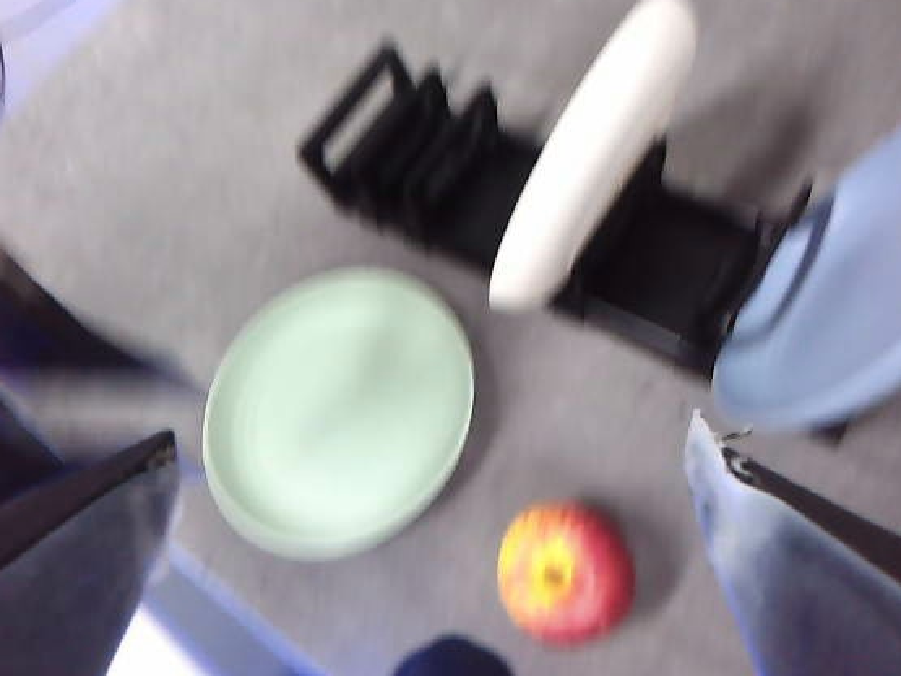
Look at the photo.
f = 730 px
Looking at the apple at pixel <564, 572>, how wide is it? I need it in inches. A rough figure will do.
3 inches

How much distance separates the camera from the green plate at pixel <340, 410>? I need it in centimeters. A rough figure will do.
52 centimeters

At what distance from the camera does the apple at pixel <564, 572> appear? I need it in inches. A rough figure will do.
15 inches

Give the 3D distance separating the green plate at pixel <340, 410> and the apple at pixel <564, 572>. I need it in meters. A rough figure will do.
0.21 meters

